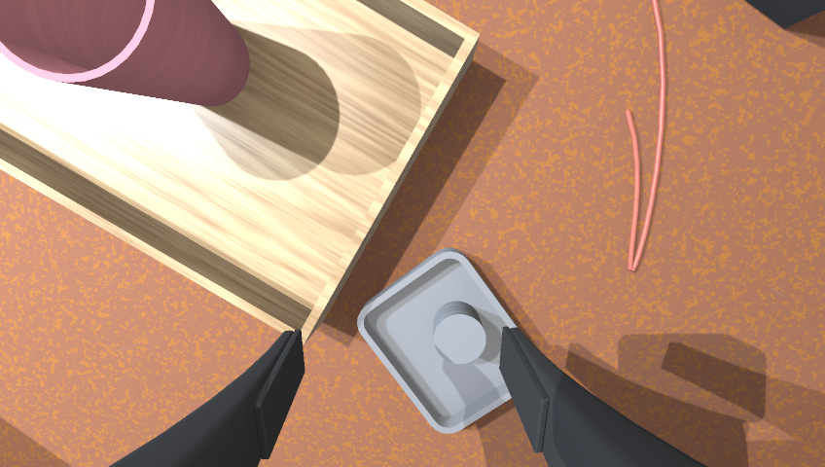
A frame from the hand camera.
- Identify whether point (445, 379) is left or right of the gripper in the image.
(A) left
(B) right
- B
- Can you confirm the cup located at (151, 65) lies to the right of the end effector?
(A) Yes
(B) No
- B
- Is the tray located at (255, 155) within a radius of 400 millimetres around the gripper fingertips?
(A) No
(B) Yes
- B
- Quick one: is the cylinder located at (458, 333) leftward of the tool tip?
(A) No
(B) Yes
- A
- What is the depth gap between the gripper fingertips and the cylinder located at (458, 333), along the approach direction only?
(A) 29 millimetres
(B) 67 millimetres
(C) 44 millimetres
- B
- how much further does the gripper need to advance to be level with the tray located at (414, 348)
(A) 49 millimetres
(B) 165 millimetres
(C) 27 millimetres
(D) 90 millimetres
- D
